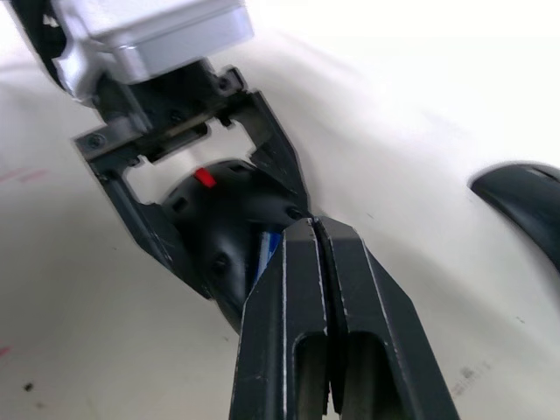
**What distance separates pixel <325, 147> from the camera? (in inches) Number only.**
8.8

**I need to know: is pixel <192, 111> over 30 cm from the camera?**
no

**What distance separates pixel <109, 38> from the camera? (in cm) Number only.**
9.7

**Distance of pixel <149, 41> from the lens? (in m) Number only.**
0.100

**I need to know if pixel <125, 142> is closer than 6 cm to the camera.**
no

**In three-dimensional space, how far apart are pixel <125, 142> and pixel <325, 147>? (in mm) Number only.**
125

